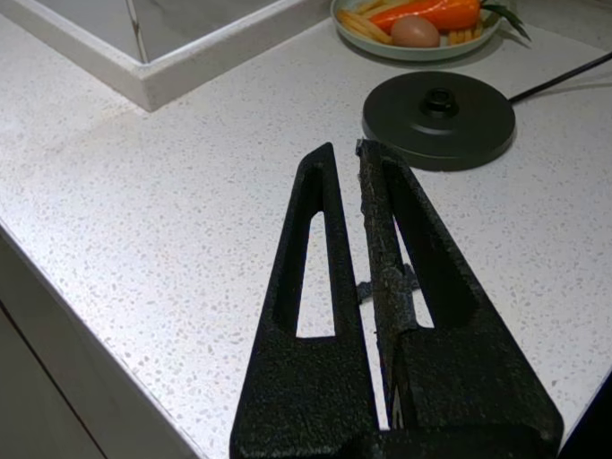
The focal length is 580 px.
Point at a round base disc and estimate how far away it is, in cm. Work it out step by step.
Location: (437, 114)
Endpoints: (363, 121), (514, 121)
Size in the image = 514 - 363 = 151 px
Physical size: about 13.7 cm
Distance = focal length * physical size / size in the image = 580 * 13.7 / 151 = 52.6 cm
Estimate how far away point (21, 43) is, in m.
0.708
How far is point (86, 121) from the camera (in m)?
0.578
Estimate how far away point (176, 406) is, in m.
0.353
